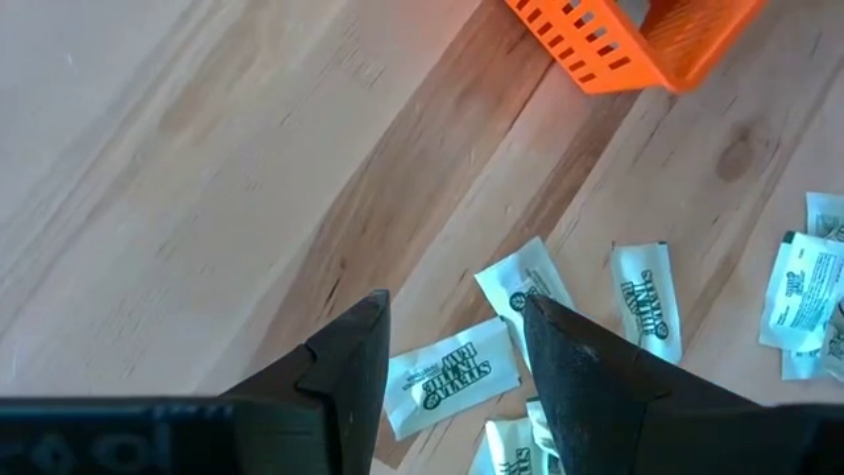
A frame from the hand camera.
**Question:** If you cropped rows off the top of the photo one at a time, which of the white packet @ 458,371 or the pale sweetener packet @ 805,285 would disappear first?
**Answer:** the pale sweetener packet

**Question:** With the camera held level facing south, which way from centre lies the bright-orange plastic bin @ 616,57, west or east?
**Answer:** west

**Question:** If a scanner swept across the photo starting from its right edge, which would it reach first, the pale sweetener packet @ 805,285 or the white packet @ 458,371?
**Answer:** the pale sweetener packet

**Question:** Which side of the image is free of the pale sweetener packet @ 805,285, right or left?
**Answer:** left

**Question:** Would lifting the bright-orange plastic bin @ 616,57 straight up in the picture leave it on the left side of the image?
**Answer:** no

